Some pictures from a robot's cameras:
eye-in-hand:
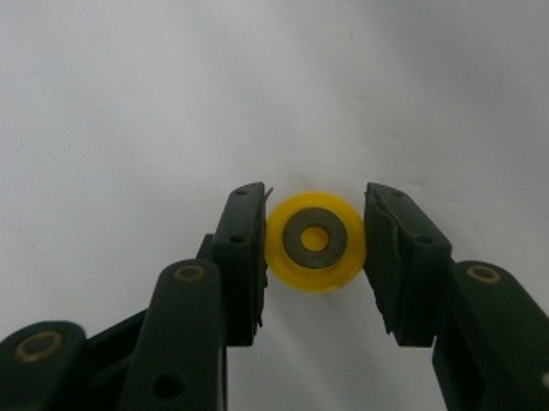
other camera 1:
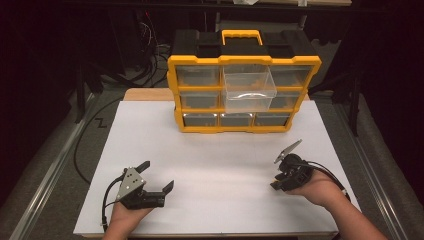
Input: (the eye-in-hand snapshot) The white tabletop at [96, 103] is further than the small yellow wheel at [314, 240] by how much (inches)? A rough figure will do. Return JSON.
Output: {"result_in": 2}
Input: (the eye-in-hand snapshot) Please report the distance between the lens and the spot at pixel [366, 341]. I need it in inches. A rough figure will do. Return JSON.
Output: {"result_in": 5}
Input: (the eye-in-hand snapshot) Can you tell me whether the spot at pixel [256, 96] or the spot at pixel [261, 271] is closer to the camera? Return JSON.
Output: {"result": "spot at pixel [261, 271]"}
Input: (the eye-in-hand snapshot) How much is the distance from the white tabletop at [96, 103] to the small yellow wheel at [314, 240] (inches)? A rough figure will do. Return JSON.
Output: {"result_in": 4}
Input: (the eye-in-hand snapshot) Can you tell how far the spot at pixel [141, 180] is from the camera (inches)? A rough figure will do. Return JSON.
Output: {"result_in": 6}
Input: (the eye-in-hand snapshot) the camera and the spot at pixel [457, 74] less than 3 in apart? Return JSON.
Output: {"result": false}
